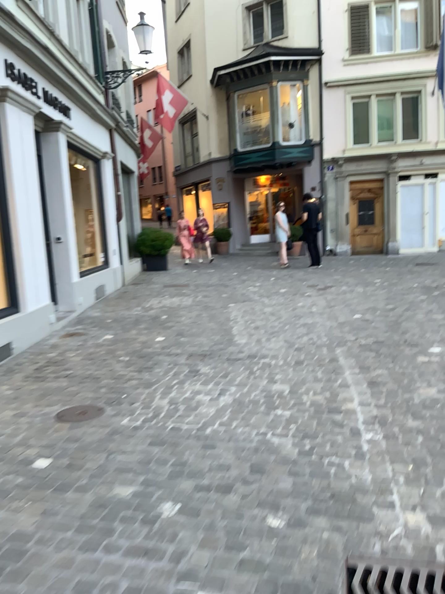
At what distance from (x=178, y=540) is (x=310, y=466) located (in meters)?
0.87

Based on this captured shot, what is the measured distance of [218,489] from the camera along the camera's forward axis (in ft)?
7.91

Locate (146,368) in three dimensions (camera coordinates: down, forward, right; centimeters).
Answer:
(68, 432, -66)

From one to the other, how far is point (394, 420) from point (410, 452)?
0.44 meters

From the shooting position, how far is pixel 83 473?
2.59 metres

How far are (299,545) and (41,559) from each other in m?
1.02

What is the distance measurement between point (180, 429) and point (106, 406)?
68cm

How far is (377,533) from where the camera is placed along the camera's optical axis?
205 centimetres

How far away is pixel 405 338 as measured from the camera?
4.99 m

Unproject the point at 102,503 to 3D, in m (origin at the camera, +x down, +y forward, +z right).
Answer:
(0.99, 2.31, -0.56)

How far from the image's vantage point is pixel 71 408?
3.46 m

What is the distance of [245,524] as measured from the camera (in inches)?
84.0

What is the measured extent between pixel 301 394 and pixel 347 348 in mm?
1350

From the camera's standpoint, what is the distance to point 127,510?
7.39 ft

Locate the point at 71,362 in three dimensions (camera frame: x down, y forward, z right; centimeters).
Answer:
(66, 455, -138)

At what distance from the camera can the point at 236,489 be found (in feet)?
7.89

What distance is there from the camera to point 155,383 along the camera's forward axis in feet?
13.0

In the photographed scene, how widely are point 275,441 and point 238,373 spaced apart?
50.1 inches
